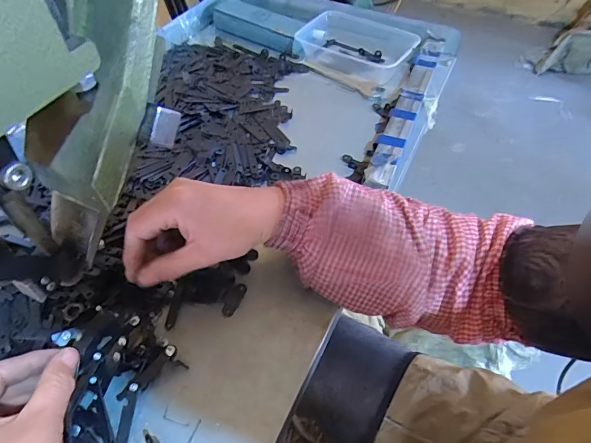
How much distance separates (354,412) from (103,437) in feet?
1.04

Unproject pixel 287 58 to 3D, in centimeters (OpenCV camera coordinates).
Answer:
(-1.2, -24.3, 62.9)

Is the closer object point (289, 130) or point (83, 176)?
point (83, 176)

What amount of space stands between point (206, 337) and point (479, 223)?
0.26 metres

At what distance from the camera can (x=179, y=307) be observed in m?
0.36

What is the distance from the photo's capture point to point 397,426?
47.3 centimetres

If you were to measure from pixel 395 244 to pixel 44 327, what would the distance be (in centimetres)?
30.3

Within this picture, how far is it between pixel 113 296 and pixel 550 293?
356 mm

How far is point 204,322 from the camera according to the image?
355 millimetres

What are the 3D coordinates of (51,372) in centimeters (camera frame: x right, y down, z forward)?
(-15.8, 9.8, 25.6)

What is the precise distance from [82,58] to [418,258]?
0.27 meters

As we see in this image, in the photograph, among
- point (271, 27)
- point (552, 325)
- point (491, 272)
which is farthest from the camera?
point (271, 27)

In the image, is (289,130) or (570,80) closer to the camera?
(289,130)

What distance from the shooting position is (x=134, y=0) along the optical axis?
0.621 feet

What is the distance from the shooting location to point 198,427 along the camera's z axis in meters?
0.30

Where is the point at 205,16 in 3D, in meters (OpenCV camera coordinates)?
(-0.142, -0.324, 0.668)

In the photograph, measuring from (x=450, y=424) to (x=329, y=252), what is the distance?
290 millimetres

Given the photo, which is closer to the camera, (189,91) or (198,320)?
(198,320)

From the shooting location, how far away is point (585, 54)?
6.776 feet

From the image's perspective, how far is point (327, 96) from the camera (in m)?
0.57

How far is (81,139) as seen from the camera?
0.695ft

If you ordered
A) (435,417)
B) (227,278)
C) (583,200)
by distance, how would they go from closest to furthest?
(227,278) → (435,417) → (583,200)

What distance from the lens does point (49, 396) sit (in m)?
0.24
